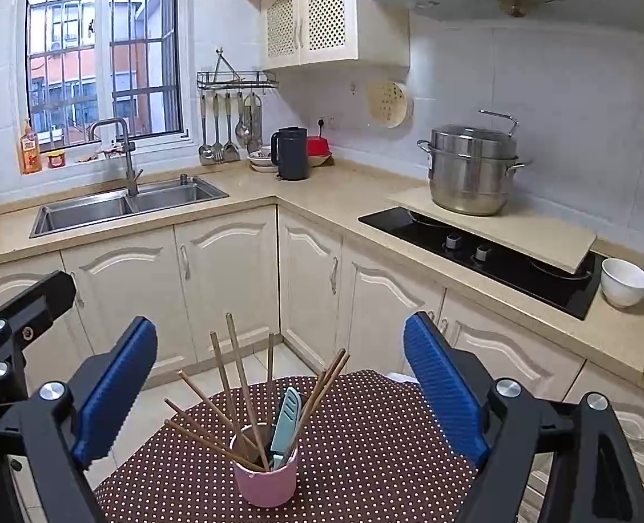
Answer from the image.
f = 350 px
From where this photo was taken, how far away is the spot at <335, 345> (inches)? Close to 51.8 inches.
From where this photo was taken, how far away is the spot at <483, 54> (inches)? Close to 37.5 inches.
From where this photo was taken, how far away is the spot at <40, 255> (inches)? Close to 36.5 inches.
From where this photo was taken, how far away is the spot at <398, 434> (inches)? Close to 21.3 inches.
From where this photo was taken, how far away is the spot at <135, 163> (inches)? Close to 60.2 inches.
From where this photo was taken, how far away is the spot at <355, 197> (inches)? Close to 53.5 inches.
